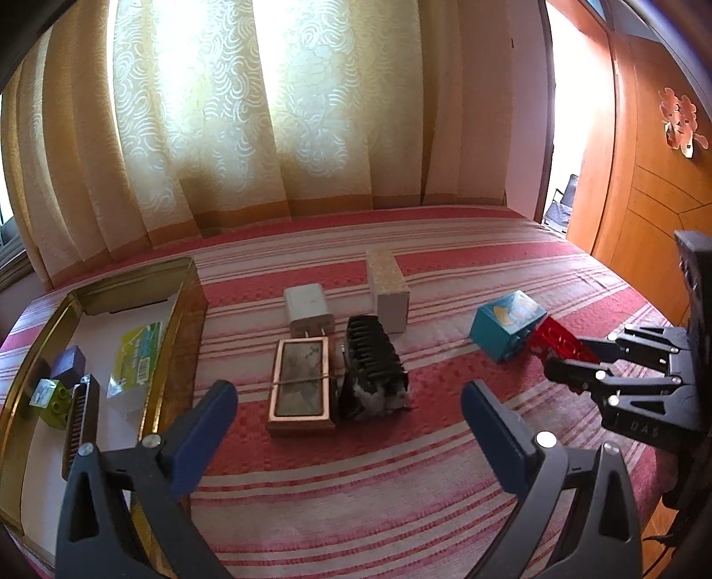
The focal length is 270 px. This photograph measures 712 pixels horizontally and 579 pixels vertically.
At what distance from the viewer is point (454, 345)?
0.210 meters

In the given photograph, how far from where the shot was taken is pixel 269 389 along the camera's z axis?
162 mm

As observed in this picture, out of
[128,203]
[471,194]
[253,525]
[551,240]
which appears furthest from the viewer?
[471,194]

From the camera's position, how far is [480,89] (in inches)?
14.19

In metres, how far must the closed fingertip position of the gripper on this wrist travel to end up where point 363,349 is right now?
0.025

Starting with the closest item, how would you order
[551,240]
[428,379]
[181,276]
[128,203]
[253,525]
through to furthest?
[253,525], [428,379], [181,276], [128,203], [551,240]

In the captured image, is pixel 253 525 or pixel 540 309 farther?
pixel 540 309

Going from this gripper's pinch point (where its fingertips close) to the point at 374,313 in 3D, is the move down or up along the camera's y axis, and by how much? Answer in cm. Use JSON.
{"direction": "up", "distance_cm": 2.7}

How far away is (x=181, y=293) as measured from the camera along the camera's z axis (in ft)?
0.608

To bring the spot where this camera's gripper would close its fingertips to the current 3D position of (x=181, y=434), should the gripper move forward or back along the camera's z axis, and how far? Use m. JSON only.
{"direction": "back", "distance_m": 0.064}

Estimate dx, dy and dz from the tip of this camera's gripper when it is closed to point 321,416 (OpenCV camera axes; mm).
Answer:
(-14, 28, 14)

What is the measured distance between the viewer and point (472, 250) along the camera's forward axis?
1.157 ft

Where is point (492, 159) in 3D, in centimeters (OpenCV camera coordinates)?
(31.9, -31.9, 47.6)

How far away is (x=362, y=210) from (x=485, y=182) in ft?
1.002

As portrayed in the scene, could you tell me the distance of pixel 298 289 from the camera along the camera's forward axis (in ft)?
0.794

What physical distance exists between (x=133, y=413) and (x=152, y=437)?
13.3 cm

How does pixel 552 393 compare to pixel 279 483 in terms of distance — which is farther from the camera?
pixel 552 393

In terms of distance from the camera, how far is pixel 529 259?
0.339 m

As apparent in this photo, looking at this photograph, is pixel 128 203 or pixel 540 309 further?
pixel 128 203

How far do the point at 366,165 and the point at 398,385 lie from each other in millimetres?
406

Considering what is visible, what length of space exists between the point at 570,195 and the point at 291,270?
4629 mm

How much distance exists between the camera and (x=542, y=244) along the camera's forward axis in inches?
15.38

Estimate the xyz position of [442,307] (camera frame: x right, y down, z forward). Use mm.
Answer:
(90, 3, 251)

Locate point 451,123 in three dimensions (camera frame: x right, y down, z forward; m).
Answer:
(0.192, -0.337, 0.396)

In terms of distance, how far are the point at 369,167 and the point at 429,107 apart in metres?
0.165

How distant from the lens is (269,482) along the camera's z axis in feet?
0.406

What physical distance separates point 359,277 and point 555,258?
1.113 feet
